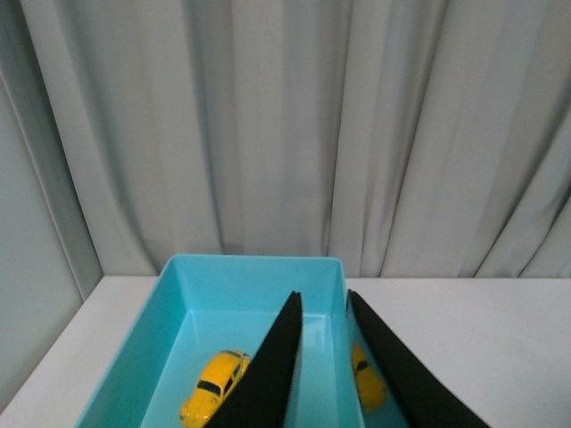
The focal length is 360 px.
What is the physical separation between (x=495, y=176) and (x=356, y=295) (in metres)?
0.48

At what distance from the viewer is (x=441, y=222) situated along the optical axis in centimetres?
52.8

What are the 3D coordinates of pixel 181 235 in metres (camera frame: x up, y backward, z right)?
(-0.025, -0.539, -0.157)

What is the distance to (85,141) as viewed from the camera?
45.3cm

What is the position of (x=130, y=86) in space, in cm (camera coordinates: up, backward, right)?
(16.4, -43.6, -19.1)

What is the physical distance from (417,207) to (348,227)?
10.2 cm

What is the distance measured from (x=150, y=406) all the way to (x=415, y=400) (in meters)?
0.43

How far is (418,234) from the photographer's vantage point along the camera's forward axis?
1.775 ft

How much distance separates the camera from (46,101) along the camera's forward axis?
1.463ft

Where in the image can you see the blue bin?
[250,267]

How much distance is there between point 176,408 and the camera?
1.325 feet

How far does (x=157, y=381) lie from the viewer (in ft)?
1.41

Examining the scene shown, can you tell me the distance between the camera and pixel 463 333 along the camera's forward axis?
0.51 m

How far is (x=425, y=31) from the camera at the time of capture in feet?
1.32

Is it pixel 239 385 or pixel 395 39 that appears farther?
pixel 395 39

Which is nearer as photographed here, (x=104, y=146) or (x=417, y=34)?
(x=417, y=34)

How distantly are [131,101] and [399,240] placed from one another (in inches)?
16.69

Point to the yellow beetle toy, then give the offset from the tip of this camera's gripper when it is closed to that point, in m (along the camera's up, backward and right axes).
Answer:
[214,385], offset (-0.153, -0.270, -0.083)

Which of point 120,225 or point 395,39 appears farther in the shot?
point 120,225
